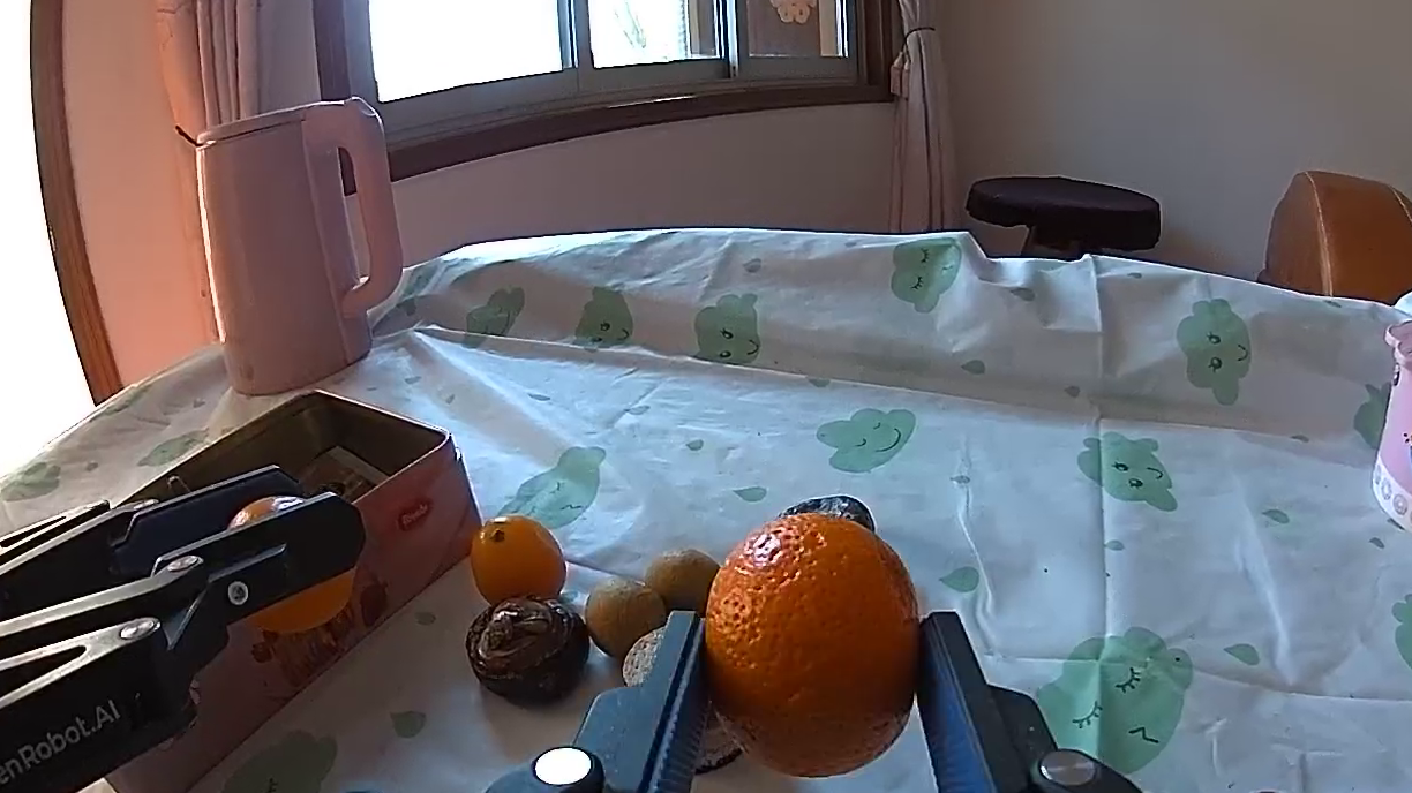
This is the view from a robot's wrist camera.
Starting at the small orange fruit near (809, 619) in the picture, which horizontal direction leads away from the dark round fruit near (526, 650), right or left?
Right.
Sharing only one half of the picture, right or left, which half would mostly show the box near (418, 546)?
Left.
If the small orange fruit near (809, 619) were slid straight toward the dark round fruit near (526, 650), would it move left or right across the image?
Left.
If the small orange fruit near (809, 619) and the dark round fruit near (526, 650) were towed in a line straight toward the camera, would the small orange fruit near (809, 619) be in front?
Yes.
